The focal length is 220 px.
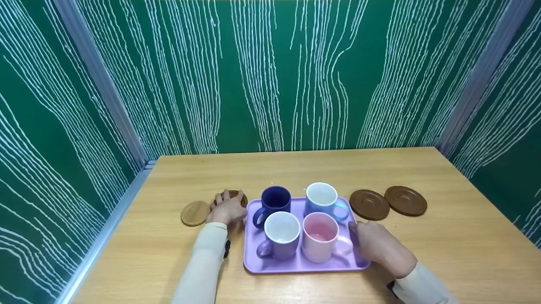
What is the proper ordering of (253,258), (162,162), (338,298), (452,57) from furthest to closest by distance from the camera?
(162,162)
(452,57)
(253,258)
(338,298)

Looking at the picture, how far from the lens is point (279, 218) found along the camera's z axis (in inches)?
20.48

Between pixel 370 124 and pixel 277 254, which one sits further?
pixel 370 124

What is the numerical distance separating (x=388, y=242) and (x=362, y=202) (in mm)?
216

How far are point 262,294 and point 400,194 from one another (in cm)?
50.1

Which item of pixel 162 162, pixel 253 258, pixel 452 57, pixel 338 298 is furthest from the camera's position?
pixel 162 162

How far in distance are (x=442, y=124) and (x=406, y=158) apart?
183 millimetres

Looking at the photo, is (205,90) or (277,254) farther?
(205,90)

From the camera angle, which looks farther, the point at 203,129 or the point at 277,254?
the point at 203,129

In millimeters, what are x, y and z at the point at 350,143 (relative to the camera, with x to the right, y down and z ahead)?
(360, -41, 888)

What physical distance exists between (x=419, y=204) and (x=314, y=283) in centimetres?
39.8

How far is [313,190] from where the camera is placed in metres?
0.592

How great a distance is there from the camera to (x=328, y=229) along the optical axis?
0.538 meters

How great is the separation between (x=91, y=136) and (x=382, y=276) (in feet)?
2.897

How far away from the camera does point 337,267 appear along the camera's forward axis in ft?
1.726

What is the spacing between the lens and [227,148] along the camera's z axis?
91.0cm

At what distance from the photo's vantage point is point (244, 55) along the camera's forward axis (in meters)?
0.680

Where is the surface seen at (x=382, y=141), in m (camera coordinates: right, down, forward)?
(0.484, -0.049, 0.884)

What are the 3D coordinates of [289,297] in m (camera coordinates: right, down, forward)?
(0.066, 0.314, 0.489)

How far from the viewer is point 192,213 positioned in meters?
0.676

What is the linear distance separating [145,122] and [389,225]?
876 mm

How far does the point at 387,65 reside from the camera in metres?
0.696

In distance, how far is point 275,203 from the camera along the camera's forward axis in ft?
1.906
